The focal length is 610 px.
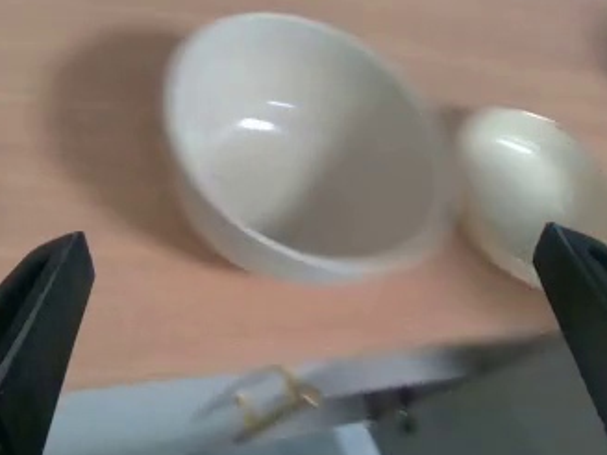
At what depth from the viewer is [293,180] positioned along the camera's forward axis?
33.0 cm

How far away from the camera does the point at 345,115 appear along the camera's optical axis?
1.081ft

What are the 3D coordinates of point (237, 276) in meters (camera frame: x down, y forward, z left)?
(0.023, 0.280, 0.031)

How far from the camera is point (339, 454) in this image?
3.578ft

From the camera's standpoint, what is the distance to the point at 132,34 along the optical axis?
33.3 cm

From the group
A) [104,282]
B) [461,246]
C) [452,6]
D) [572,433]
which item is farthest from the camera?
[572,433]

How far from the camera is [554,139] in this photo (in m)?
0.45

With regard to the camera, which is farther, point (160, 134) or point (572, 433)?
point (572, 433)

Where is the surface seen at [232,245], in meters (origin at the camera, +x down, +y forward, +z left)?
(0.008, 0.250, 0.030)

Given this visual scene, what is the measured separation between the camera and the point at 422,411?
0.88m

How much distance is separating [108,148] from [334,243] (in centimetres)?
11.9

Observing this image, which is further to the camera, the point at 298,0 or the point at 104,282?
the point at 298,0

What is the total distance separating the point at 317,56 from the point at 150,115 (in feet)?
0.29

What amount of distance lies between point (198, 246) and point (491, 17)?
38.9 centimetres

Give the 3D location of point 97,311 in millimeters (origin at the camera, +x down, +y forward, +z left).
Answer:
(34, 240, 84)

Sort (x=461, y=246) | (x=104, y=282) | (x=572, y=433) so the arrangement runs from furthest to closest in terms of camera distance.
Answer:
(x=572, y=433), (x=461, y=246), (x=104, y=282)

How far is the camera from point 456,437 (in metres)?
0.84

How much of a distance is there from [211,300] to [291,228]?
64 mm

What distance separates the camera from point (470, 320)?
0.33m

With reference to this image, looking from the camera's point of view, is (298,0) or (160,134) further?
(298,0)

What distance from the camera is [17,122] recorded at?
0.27 m

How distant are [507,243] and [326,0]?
21.1cm

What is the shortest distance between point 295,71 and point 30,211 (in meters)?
0.15
